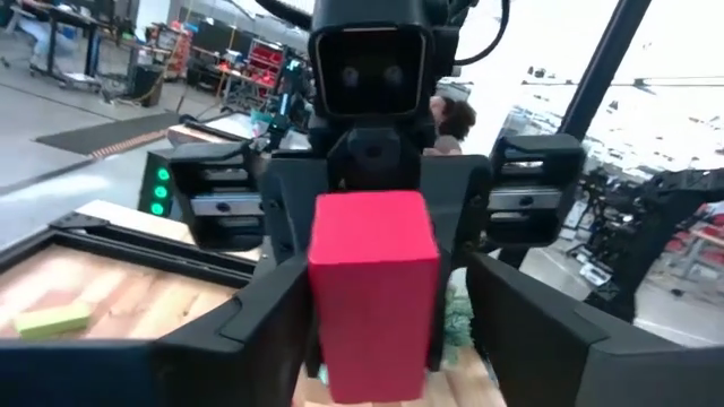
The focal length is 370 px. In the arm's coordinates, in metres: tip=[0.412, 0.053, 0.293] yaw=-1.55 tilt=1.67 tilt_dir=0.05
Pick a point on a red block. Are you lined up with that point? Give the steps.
Red block: pixel (373, 248)
Where the gripper would land if lowered vertically: (398, 270)
Offset right in the image ~ -0.011 m
Offset up in the image ~ -0.013 m, ignoring height (the point only appears above the landing spot because of the viewpoint)
Image right, in the arm's axes = (cos(yaw), sin(yaw)) = (cos(-1.55), sin(-1.55)) = (0.021, -1.000)
Image up, in the arm's axes = (-sin(yaw), cos(yaw)) = (1.000, 0.021)
Move = offset right * image right + offset up * image up = -0.011 * (0.021, -1.000) + (-0.013) * (1.000, 0.021) = (-0.013, 0.011) m
New position = tip + move = (0.412, 0.053) + (-0.013, 0.011) = (0.399, 0.064) m
Distance to move = sqrt((-0.013)**2 + 0.011**2) = 0.017 m
Lined up (within 0.02 m)? 0.017 < 0.02, so yes
